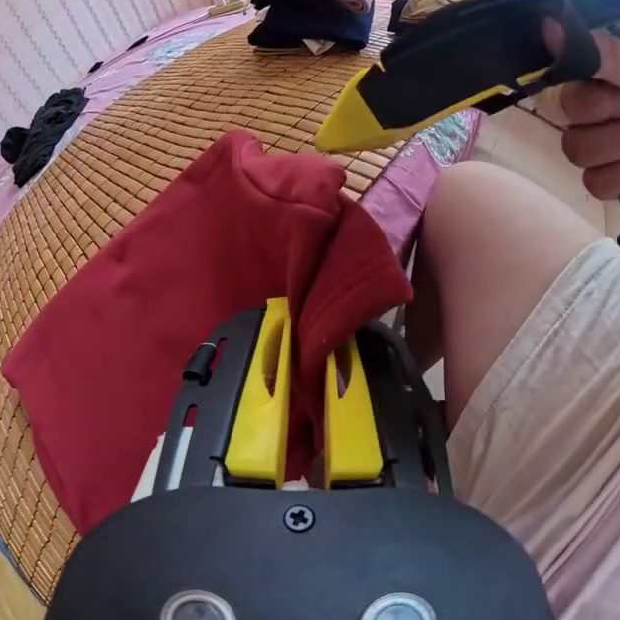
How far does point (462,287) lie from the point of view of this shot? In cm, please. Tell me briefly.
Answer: From where the picture was taken, point (462,287) is about 22.0 cm away.
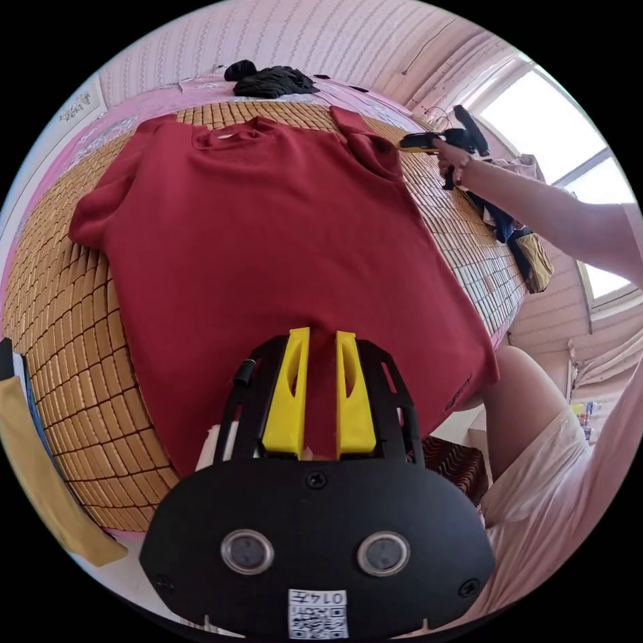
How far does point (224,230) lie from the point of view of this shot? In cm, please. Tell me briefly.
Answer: From where the picture was taken, point (224,230) is about 17.1 cm away.
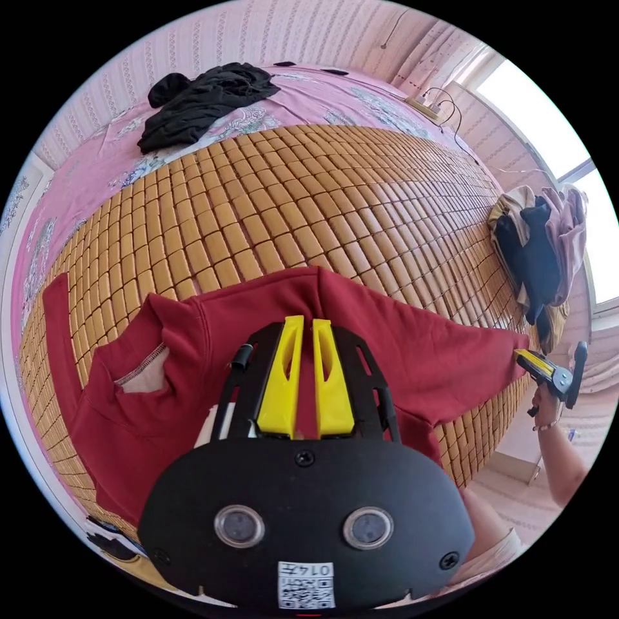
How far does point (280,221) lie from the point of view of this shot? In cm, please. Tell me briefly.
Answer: From where the picture was taken, point (280,221) is about 18.6 cm away.
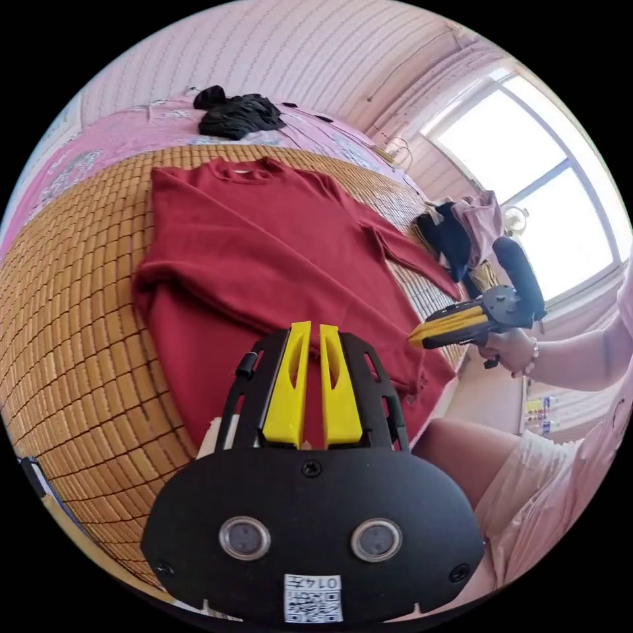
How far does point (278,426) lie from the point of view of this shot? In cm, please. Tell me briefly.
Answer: From where the picture was taken, point (278,426) is about 6.2 cm away.
